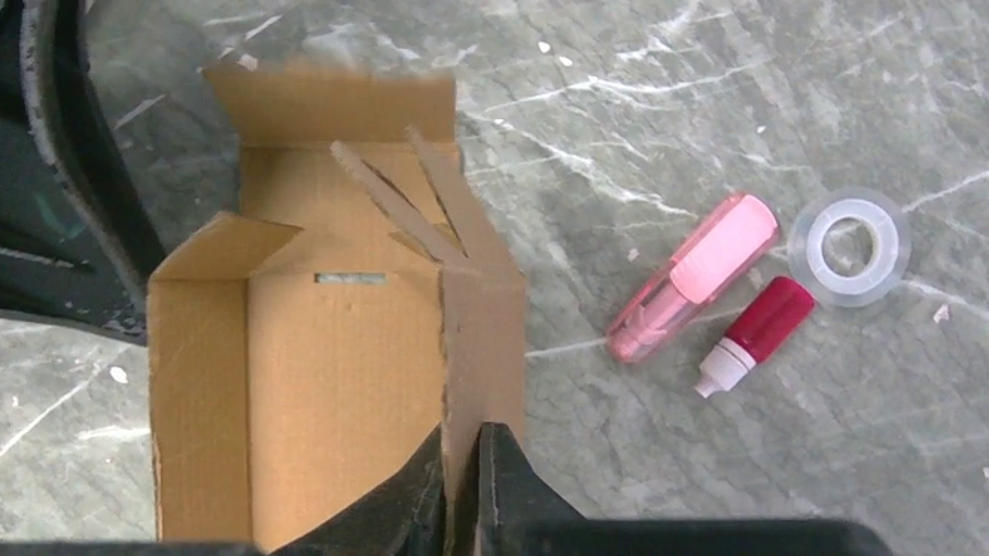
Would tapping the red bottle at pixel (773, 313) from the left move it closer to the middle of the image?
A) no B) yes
A
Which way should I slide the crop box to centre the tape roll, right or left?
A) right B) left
A
